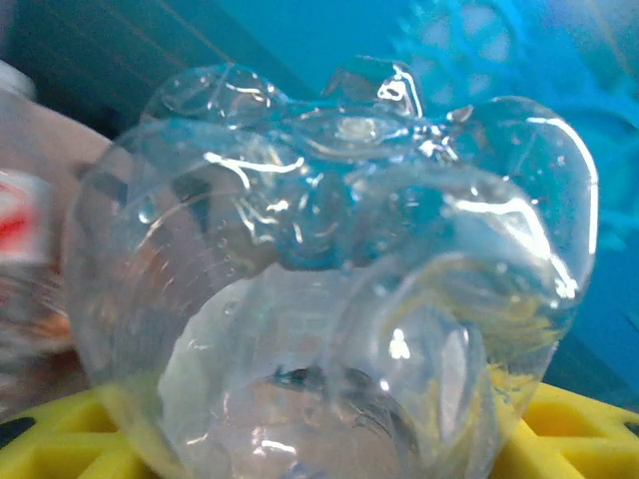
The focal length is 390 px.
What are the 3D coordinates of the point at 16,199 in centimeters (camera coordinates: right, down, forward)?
(-16.9, -2.2, 21.4)

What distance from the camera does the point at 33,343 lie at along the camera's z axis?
0.251 meters

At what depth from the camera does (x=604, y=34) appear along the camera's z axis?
33.8 cm

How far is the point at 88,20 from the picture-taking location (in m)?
0.339

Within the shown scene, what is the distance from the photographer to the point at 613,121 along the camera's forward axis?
1.279 feet

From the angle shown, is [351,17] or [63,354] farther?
[351,17]

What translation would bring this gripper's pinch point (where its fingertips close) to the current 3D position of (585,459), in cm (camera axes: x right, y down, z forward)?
(3.8, -0.2, -3.6)

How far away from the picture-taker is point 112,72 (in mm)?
367

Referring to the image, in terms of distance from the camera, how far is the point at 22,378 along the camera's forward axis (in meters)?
0.241

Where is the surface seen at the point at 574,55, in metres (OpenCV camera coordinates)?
(0.232, -0.167, 0.349)

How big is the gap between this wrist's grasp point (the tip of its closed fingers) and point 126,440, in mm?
46

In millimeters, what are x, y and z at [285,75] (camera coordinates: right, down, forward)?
(-33, -155, 366)

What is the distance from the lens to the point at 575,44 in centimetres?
34.4

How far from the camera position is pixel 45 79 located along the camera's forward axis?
0.373 meters

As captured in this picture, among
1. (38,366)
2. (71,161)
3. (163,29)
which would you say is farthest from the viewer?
(163,29)

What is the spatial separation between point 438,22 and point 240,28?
17.4 cm

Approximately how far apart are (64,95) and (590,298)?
0.715 metres

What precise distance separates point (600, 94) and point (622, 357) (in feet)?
1.678

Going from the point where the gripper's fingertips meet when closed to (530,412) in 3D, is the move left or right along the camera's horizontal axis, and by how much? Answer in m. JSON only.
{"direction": "right", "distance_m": 0.037}

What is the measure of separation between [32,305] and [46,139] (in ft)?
0.441

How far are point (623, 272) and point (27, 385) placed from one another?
0.670 metres

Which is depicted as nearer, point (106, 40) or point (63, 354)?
point (63, 354)

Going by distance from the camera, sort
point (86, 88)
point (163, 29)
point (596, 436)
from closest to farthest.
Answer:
1. point (596, 436)
2. point (163, 29)
3. point (86, 88)

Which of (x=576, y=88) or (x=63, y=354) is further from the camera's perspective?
(x=576, y=88)

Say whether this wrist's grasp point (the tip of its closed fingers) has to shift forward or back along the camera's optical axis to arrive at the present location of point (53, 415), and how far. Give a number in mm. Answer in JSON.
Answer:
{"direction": "back", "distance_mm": 29}

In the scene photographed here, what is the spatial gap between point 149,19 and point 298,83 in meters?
0.140

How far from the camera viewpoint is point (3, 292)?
212 mm
